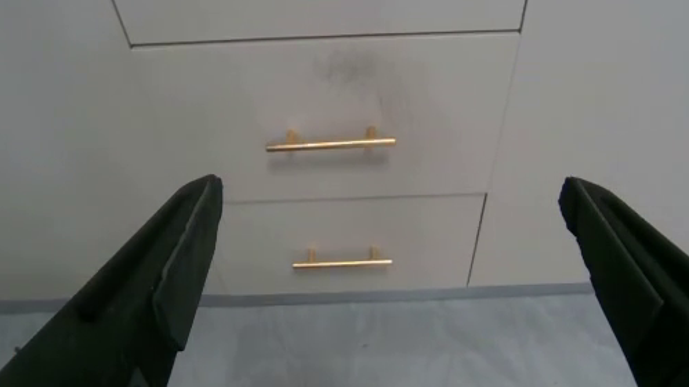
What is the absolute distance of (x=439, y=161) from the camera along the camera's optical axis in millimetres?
537

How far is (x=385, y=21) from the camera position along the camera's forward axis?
43.0 cm

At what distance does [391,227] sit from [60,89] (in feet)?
1.377

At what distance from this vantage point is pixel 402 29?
0.434 meters

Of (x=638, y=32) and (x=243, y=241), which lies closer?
(x=638, y=32)

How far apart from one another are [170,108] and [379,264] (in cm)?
34.1

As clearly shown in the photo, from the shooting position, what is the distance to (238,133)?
1.710 feet

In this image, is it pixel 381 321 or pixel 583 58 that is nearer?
pixel 583 58

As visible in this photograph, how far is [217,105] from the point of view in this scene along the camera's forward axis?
49.7cm

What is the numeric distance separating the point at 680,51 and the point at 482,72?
198mm

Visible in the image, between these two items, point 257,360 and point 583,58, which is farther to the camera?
point 257,360

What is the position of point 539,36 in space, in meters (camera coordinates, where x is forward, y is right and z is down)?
(0.433, 0.190, -0.153)

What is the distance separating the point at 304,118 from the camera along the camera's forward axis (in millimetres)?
503

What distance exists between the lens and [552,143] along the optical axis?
1.700ft

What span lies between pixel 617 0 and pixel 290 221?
0.443 meters

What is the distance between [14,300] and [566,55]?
91.1 cm

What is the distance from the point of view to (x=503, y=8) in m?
0.417

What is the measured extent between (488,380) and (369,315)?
223mm

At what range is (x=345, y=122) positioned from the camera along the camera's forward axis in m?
0.505

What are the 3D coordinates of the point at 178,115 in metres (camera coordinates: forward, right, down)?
(0.508, -0.183, -0.086)

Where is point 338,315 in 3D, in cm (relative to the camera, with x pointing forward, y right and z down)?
(80.6, -0.9, 22.0)
